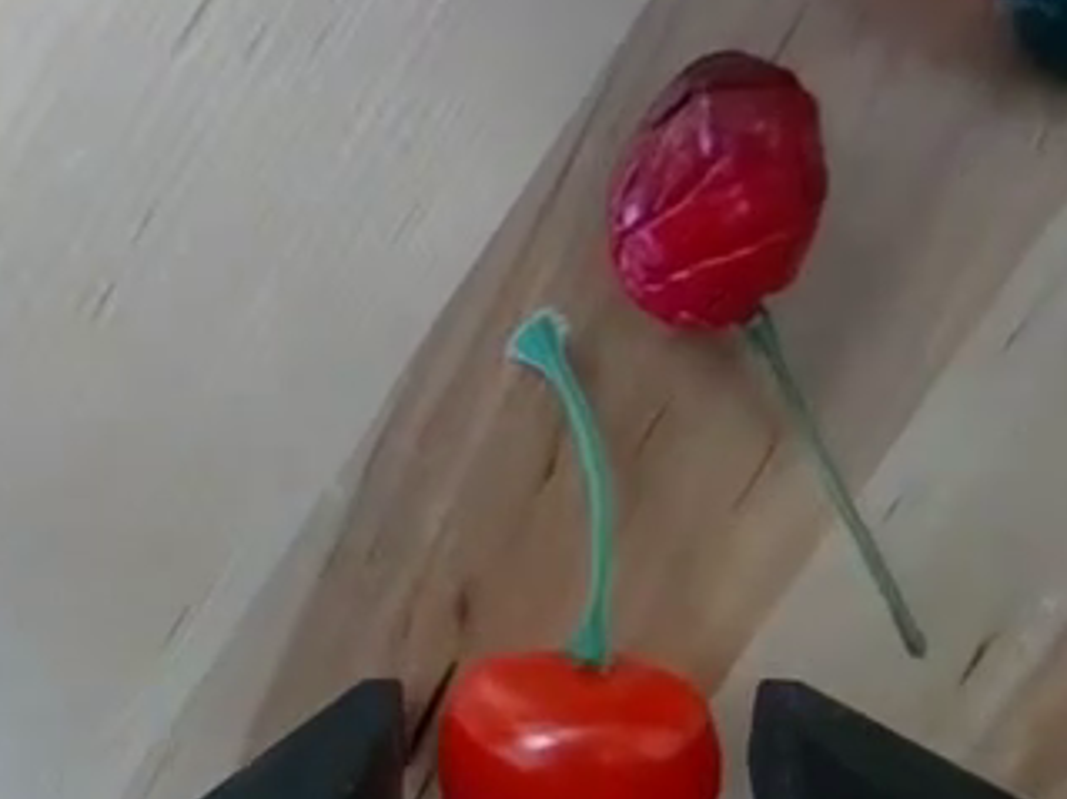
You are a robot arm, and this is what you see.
Input: Which way should I slide the crop box to centre the dark red berry, left or right?
Output: right
Input: If this photo were flipped upside down, would the dark red berry appear above the red cherry located at (580, 783)?
Output: no
Input: Plotting raw top-origin pixel (x, y) centers on a standard y-up chart, which point sits nearer the chart's top, the dark red berry or the red cherry located at (580, 783)?
Output: the red cherry
